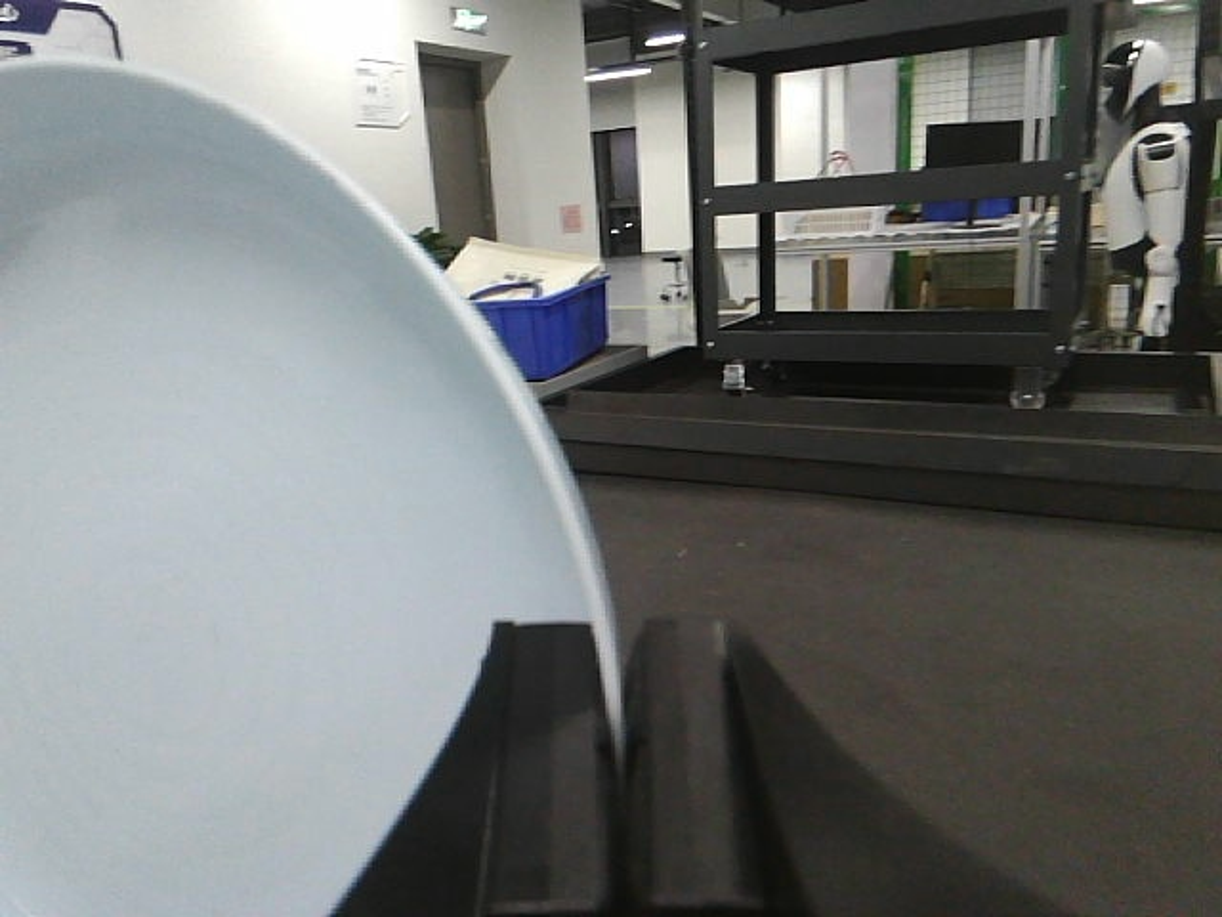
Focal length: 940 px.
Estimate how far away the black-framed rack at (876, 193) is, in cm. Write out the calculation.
Real size: about 66.3 cm
Edge pixels: (692, 193), (1089, 193)
Size in the image = 1089 - 692 = 397 px
Distance = focal length * real size / size in the image = 940 * 66.3 / 397 = 157.0 cm
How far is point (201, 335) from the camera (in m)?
0.156
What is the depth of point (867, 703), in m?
0.672
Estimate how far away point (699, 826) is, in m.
0.080
